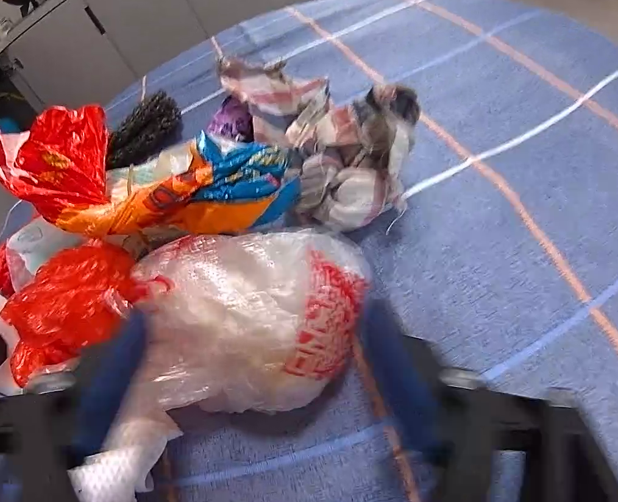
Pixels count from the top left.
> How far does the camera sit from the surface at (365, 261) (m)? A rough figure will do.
0.16 m
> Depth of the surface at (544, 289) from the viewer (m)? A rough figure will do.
0.13 m
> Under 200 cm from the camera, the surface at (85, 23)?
Yes
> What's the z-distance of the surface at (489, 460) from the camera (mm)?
58 mm
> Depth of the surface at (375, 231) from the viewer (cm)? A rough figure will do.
17 cm
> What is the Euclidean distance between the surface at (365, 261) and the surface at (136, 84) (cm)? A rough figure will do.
35 cm
